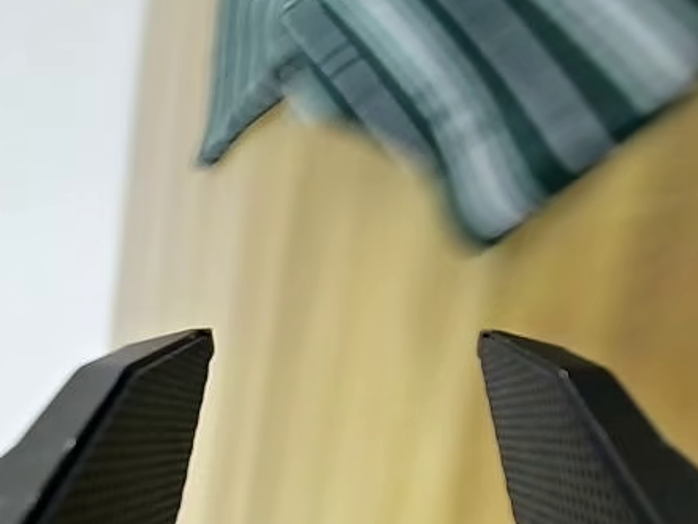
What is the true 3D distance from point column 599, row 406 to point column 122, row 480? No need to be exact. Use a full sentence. The Euclidean distance from point column 599, row 406 to point column 122, row 480 measures 7 centimeters.
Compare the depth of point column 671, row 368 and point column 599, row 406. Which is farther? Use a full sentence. Looking at point column 671, row 368 and point column 599, row 406, the one further back is point column 671, row 368.
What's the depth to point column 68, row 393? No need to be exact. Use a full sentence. The camera sees point column 68, row 393 at a depth of 7 centimeters.
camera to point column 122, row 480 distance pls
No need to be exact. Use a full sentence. The camera sees point column 122, row 480 at a depth of 6 centimeters.
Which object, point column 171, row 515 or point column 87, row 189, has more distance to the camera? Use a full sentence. From the camera's viewpoint, the farther of point column 171, row 515 and point column 87, row 189 is point column 87, row 189.
